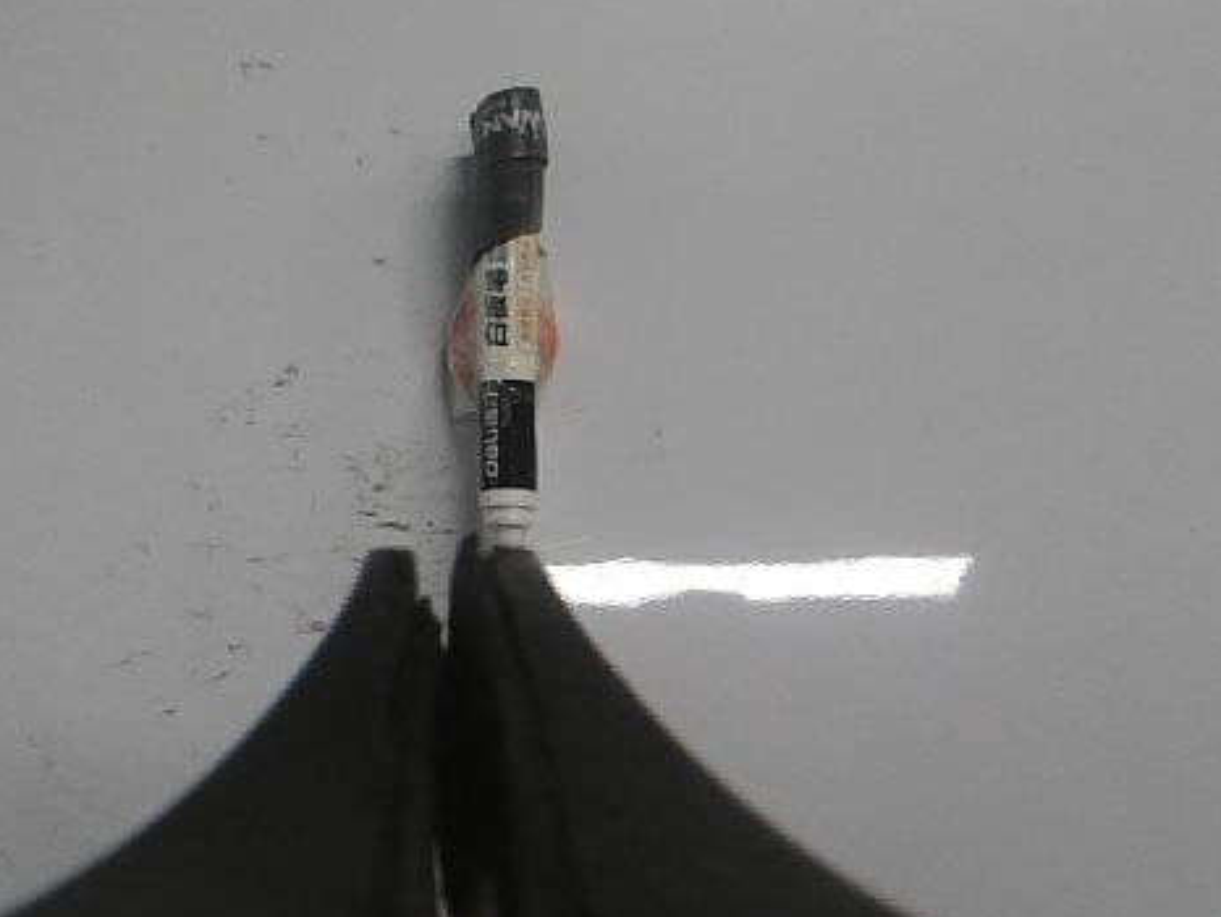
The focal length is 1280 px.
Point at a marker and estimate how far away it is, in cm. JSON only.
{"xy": [504, 339], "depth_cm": 32.7}
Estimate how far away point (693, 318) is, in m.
0.36
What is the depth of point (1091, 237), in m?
0.36
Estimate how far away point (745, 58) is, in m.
0.37
